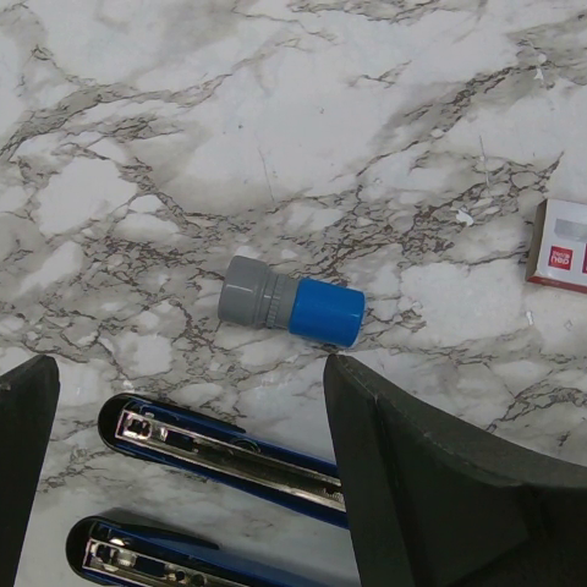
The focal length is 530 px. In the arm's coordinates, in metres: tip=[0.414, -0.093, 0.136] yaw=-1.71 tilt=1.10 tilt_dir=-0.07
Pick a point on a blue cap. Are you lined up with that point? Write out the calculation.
Blue cap: at (327, 314)
Spot straight below the gripper: (234, 389)
Offset right in the image ≈ 0.045 m
Offset up in the image ≈ 0.031 m
Image right, in the arm's axes = (cos(yaw), sin(yaw)) = (cos(-1.71), sin(-1.71)) = (-0.139, -0.990)
Image up, in the arm's axes = (-sin(yaw), cos(yaw)) = (0.990, -0.139)
Move = offset right * image right + offset up * image up = 0.045 * (-0.139, -0.990) + 0.031 * (0.990, -0.139) = (0.024, -0.049) m
New position = tip + move = (0.414, -0.093) + (0.024, -0.049) = (0.438, -0.142) m
Length of the move = sqrt(0.024^2 + (-0.049)^2) = 0.055 m
Lined up (within 0.02 m)? 0.055 >= 0.02, so no
